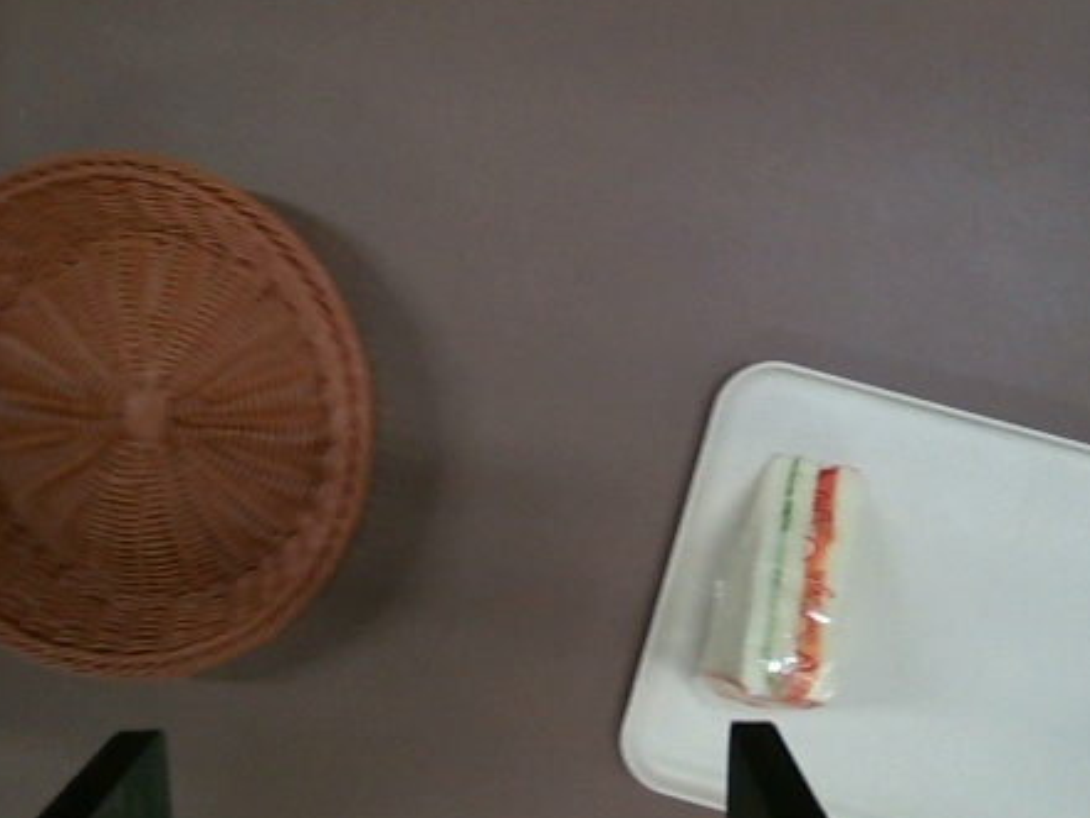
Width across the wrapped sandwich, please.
~2.6 inches

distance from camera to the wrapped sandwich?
~21.7 inches

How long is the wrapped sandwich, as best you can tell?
~5.5 inches

